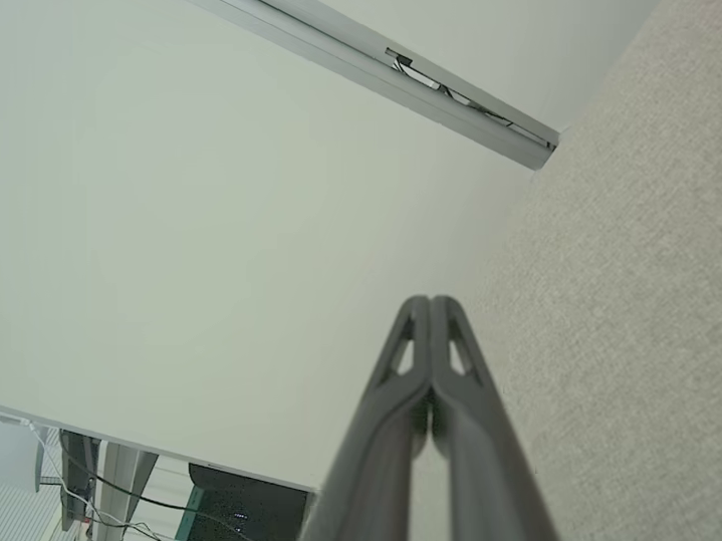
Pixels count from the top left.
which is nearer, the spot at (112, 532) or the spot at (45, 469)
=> the spot at (45, 469)
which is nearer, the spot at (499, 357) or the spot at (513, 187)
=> the spot at (499, 357)
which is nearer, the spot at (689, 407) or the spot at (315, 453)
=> the spot at (689, 407)
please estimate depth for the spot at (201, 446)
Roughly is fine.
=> about 119 cm
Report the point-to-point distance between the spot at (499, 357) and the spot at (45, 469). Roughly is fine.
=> about 141 cm
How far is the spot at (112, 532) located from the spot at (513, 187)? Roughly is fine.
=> about 169 cm
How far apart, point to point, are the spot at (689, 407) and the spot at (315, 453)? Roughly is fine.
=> about 109 cm
